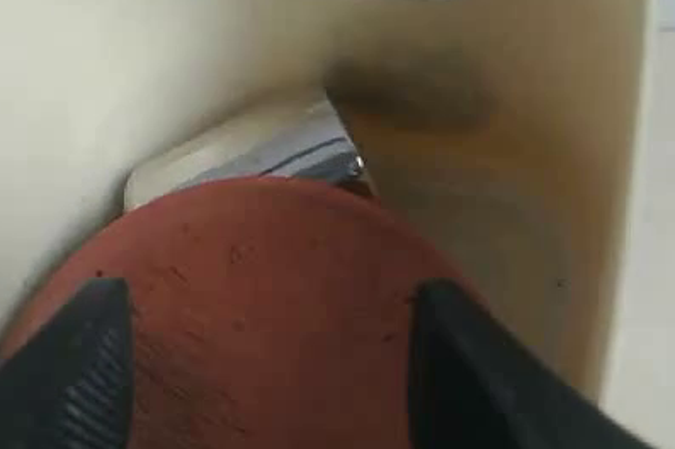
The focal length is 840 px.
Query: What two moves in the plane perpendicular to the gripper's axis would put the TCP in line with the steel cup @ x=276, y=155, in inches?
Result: 0.2 to the right, 1.2 down
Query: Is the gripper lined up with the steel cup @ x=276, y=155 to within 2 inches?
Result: yes
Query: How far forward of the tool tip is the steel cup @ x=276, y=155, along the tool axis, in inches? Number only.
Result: 5.2
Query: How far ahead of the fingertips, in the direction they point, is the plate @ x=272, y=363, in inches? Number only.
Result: 2.9
